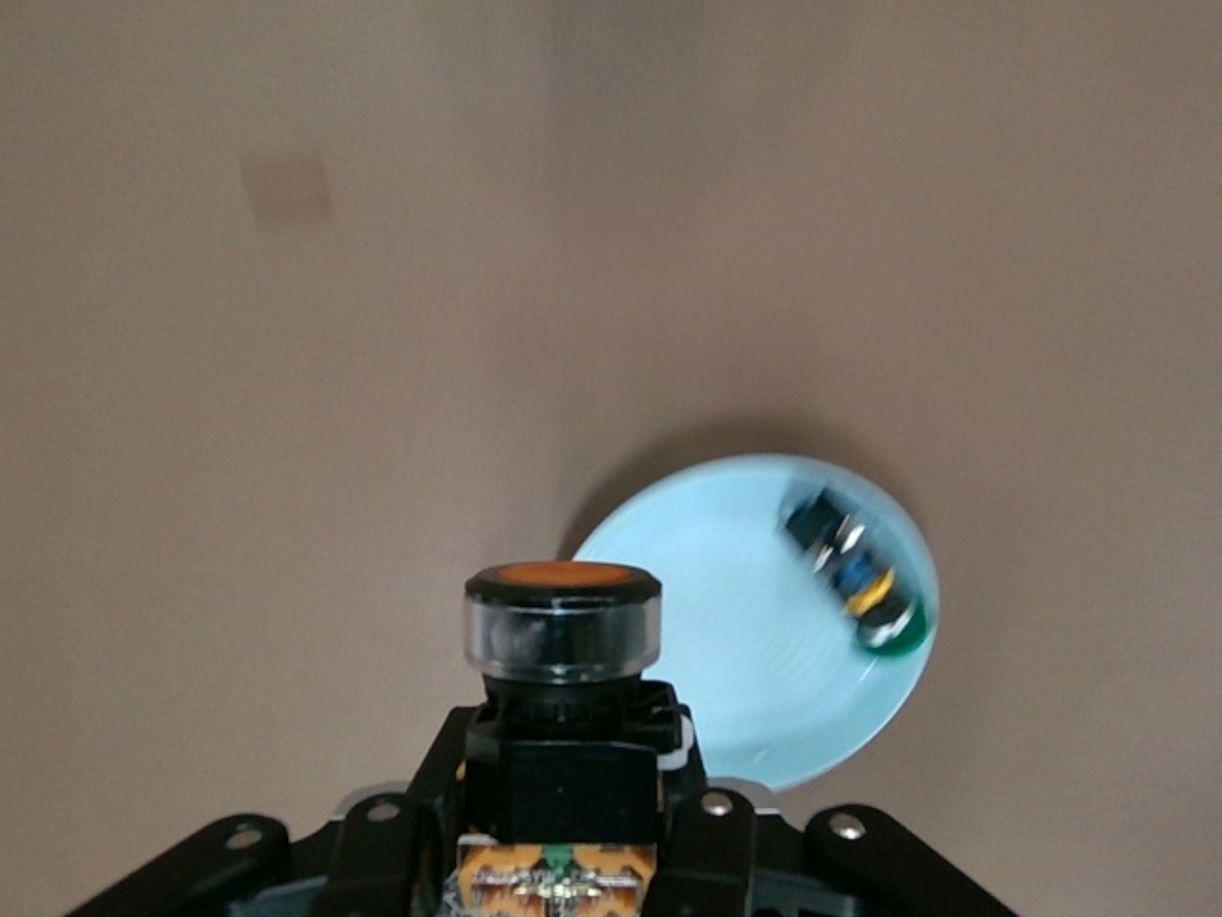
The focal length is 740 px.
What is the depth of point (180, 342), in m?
0.29
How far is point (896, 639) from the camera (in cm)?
33.3
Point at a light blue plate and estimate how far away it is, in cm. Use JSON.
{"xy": [736, 639], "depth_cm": 36.1}
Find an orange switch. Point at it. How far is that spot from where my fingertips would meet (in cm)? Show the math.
Where the fingertips would meet: pixel (570, 746), depth ≈ 16.4 cm
Orange switch: pixel (564, 639), depth ≈ 12.3 cm
Ahead = object depth - fingertip depth = 12.3 - 16.4 = -4.1 cm
Right of the fingertips ≈ 0.2 cm
Down from the fingertips ≈ -3.4 cm
Straight-line distance = √(ahead² + right² + down²) = √((-4.1)² + 0.2² + (-3.4)²) = 5.3 cm
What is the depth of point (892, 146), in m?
0.28
